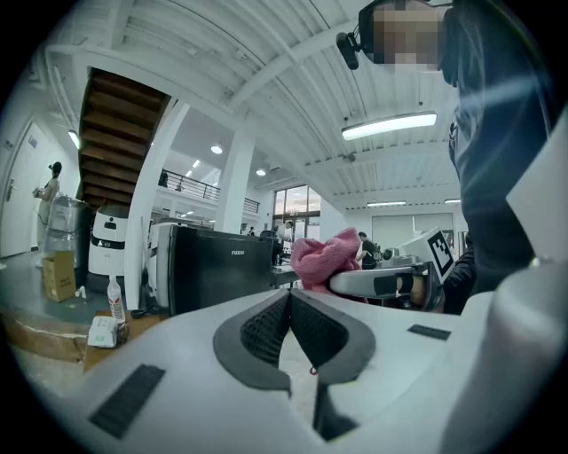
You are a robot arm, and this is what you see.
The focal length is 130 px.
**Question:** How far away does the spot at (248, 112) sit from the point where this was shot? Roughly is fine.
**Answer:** Roughly 1.5 m.

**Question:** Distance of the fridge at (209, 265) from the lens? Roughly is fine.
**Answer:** The fridge at (209, 265) sits about 0.4 m away.

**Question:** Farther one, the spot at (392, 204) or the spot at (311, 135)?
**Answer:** Farther: the spot at (392, 204)

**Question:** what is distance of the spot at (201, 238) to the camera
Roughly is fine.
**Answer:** Approximately 0.4 m.

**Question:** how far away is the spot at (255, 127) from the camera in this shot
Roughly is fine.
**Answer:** 1.6 m or so.

